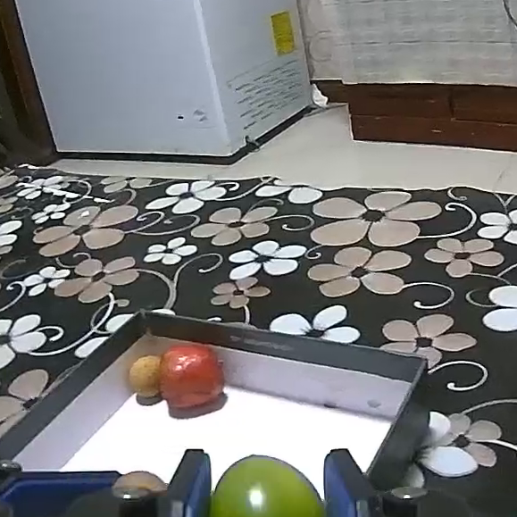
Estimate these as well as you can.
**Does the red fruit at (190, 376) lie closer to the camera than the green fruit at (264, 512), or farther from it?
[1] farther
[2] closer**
1

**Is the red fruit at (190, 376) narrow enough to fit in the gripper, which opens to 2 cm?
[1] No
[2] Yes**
1

